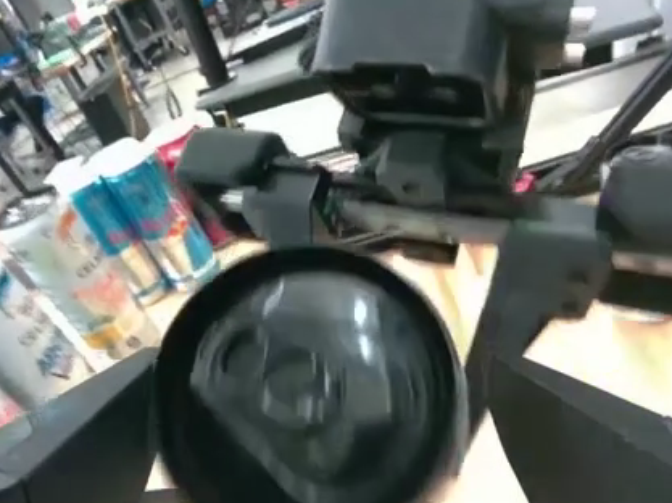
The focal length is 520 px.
lateral gap from the gripper to the red can near (168, 137)	12 centimetres left
end effector tip to the Arctic Vibe can near (124, 163) distance	38 centimetres
the red can near (168, 137) forward offset from the jaw tips along the tool axis	41 centimetres
